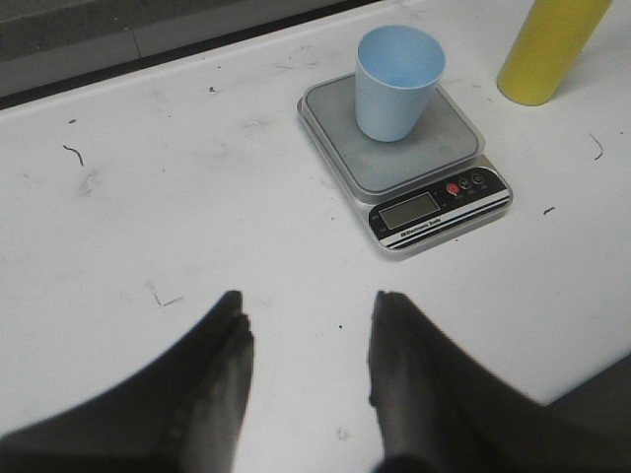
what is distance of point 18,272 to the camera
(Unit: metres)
0.416 metres
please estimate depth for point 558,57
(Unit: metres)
0.489 metres
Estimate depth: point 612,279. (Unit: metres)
0.439 metres
